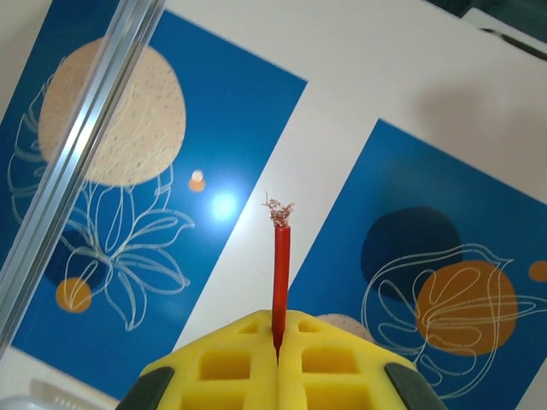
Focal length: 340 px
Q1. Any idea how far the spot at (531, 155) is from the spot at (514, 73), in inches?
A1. 5.0

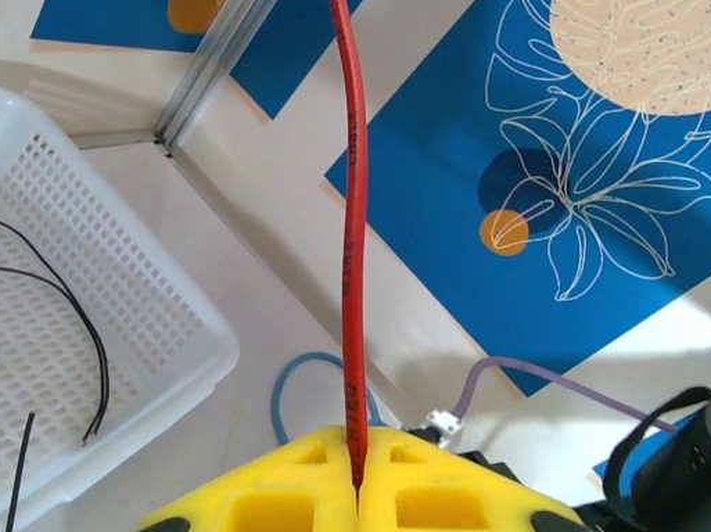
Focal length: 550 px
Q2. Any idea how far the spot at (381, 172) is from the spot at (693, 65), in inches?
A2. 14.8

